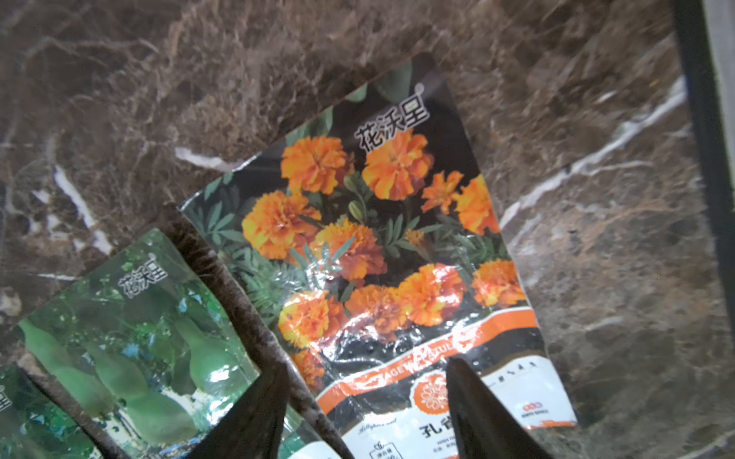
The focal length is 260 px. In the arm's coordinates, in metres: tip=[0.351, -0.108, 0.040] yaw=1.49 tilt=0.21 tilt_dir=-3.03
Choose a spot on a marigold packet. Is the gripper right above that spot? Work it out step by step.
Marigold packet: pixel (378, 238)
Spot straight below the gripper: (370, 327)
Gap right in the image ~ 0.004 m
Gap up in the image ~ 0.040 m
Image right, in the arm's axes = (cos(yaw), sin(yaw)) = (cos(1.49), sin(1.49)) = (0.081, 0.997)
Image up, in the arm's axes = (-sin(yaw), cos(yaw)) = (-0.997, 0.081)
Move = gap right * image right + gap up * image up = 0.004 * (0.081, 0.997) + 0.040 * (-0.997, 0.081) = (-0.040, 0.007) m
New position = tip + move = (0.351, -0.108) + (-0.040, 0.007) = (0.311, -0.101) m
Length of the move = sqrt((-0.040)**2 + 0.007**2) = 0.041 m
Lined up (within 0.02 m)? 0.041 >= 0.02, so no
